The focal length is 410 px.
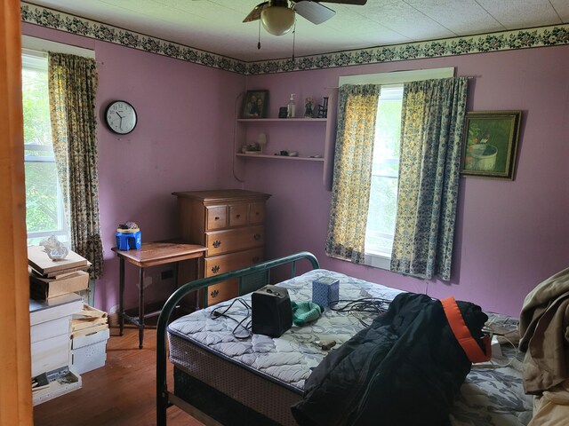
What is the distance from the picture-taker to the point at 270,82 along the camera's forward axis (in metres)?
4.48

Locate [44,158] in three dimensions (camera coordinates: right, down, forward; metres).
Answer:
(-1.86, -0.42, 3.22)

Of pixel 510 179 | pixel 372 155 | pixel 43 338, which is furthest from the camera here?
pixel 372 155

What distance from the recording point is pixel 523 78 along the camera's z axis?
303 cm

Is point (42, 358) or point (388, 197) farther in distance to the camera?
point (388, 197)

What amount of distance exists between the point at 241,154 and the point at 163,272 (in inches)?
60.3

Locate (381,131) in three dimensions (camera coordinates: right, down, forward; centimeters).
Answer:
(89, -75, 381)

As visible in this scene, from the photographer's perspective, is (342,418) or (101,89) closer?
(342,418)

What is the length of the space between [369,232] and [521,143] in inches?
58.2

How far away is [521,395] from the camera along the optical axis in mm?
1667

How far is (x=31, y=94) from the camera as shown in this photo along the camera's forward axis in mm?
3121

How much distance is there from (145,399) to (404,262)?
2267mm

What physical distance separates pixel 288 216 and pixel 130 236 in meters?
1.68

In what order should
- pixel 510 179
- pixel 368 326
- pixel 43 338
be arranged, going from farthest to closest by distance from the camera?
pixel 510 179, pixel 43 338, pixel 368 326

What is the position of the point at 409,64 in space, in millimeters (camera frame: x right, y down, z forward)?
(1067, -1273, 3545)

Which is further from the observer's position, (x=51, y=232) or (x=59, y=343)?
(x=51, y=232)

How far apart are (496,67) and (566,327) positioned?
241cm

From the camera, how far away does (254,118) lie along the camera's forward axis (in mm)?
4512

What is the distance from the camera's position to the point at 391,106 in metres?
3.74

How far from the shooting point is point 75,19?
3.21 metres

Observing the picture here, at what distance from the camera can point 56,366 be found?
2.66m

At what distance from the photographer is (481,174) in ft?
10.6

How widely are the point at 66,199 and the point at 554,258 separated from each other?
3692 millimetres
